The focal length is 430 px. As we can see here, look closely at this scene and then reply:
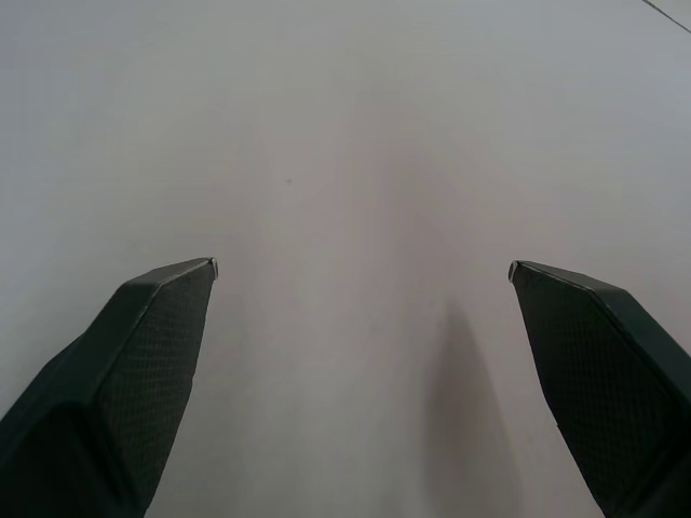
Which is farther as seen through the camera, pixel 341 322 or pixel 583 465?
pixel 341 322

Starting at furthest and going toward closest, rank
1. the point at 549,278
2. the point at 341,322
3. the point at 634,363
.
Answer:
1. the point at 341,322
2. the point at 549,278
3. the point at 634,363

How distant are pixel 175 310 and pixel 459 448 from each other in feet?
0.236

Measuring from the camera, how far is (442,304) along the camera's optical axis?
121 millimetres

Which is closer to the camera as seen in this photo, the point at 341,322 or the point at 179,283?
the point at 179,283

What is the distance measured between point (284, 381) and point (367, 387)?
0.021 meters

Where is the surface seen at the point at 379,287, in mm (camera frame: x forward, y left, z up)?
(122, -11, -8)

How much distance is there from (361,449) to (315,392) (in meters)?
0.017

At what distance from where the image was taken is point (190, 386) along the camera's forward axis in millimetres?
85

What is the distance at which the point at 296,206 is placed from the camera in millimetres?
134

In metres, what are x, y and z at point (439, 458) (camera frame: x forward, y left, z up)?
(0.099, -0.023, -0.047)

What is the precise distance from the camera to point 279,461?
3.72 inches

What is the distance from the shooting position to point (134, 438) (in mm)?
62

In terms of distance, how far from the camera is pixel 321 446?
3.86 inches

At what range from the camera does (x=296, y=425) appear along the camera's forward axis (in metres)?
0.099

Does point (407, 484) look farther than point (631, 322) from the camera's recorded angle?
Yes

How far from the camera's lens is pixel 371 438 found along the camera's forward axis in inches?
3.94

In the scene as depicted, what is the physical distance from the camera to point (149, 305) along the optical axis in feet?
0.219

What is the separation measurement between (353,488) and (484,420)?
0.036 m

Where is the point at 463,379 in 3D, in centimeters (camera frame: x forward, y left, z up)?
(11.0, -3.2, -3.1)

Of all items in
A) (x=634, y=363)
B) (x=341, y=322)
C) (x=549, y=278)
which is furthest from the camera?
(x=341, y=322)

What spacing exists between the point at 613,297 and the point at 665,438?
2.2 cm
